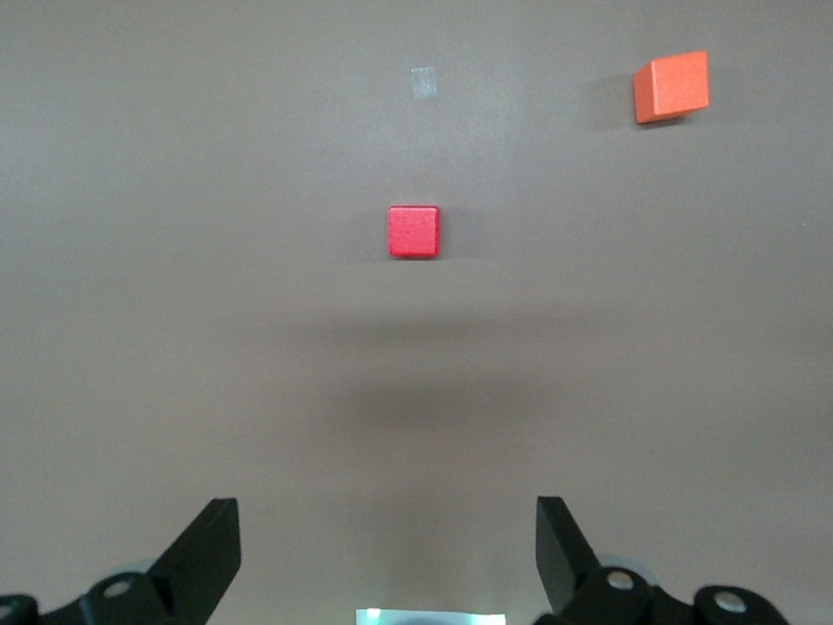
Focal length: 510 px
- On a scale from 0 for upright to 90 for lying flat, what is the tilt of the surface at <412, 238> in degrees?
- 89 degrees
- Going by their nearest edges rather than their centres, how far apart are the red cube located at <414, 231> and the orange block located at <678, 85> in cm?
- 21.2 centimeters
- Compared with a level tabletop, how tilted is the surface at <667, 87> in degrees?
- 8 degrees
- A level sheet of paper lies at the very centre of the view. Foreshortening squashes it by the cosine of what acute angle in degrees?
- 13 degrees
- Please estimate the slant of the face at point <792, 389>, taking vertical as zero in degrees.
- 90 degrees
